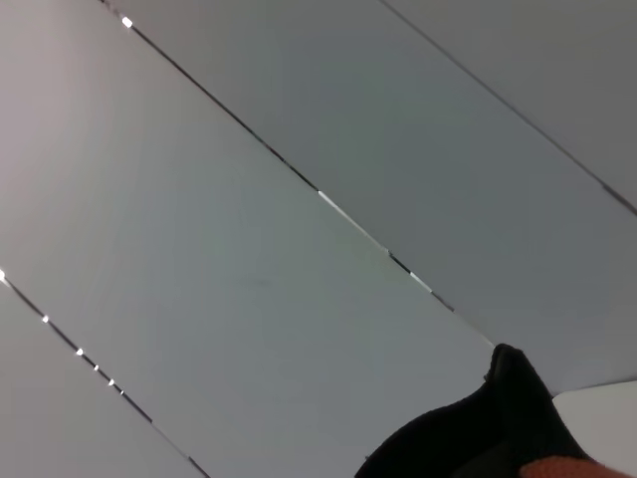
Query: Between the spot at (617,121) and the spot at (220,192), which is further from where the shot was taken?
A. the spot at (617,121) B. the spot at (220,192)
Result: B
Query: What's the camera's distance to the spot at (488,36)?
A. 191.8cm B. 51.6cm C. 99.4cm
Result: B
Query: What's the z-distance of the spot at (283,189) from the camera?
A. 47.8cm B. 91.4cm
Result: B
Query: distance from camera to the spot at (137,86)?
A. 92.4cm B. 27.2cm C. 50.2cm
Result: A
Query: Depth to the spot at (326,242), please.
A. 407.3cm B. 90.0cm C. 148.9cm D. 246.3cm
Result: B
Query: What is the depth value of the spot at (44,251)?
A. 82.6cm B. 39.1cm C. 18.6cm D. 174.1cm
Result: A
